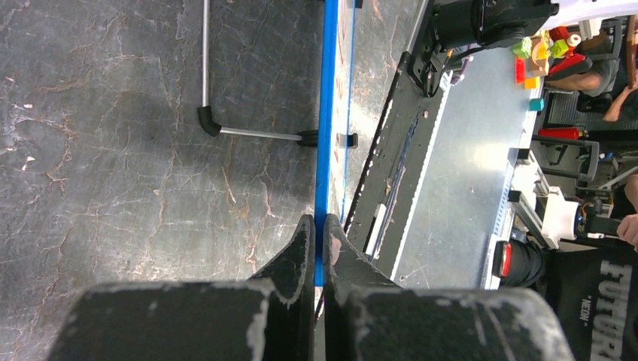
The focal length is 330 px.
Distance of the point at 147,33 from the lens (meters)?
0.230 m

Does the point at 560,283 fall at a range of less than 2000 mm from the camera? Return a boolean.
true

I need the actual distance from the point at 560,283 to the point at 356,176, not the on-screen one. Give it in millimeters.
888 mm

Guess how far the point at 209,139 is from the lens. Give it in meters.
0.268 m

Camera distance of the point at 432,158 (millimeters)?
514 mm

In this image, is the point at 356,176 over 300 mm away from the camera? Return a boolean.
true

